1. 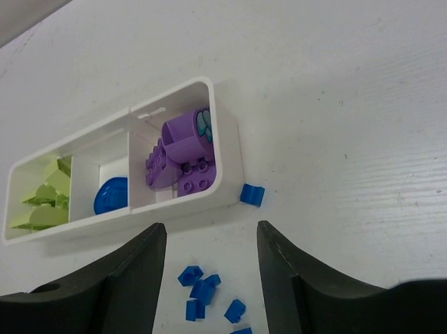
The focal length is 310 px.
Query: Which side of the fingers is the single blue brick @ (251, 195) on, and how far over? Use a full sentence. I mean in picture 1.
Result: In the left-right direction, the single blue brick @ (251, 195) is displaced from the claw by 3.1 cm right.
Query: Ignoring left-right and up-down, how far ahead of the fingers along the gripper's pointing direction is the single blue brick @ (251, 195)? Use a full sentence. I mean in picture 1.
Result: The forward offset of the single blue brick @ (251, 195) from the gripper's fingertips along the approach axis is 8.0 cm.
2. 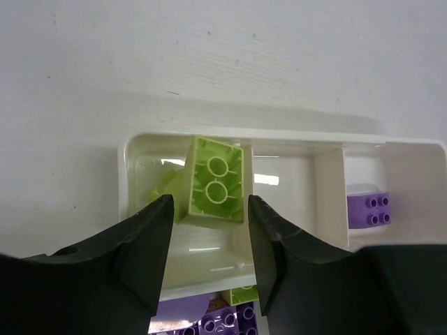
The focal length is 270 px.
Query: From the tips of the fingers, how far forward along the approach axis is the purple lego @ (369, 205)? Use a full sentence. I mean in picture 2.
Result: Looking down the gripper's axis, the fingertips are behind the purple lego @ (369, 205) by 5.6 cm.
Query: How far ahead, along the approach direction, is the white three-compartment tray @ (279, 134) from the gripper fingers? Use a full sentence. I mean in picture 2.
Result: The white three-compartment tray @ (279, 134) lies ahead of the gripper tips, along the gripper axis, by 5.6 cm.
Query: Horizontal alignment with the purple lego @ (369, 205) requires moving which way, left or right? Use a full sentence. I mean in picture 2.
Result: Relative to my fingers, the purple lego @ (369, 205) is on my right.
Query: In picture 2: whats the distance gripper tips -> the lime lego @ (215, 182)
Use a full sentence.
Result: Distance from the claw tips to the lime lego @ (215, 182) is estimated at 1.2 cm.
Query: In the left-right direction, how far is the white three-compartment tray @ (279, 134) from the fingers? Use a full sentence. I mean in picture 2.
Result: The side-to-side move that centers the gripper on the white three-compartment tray @ (279, 134) is 4.3 cm right.
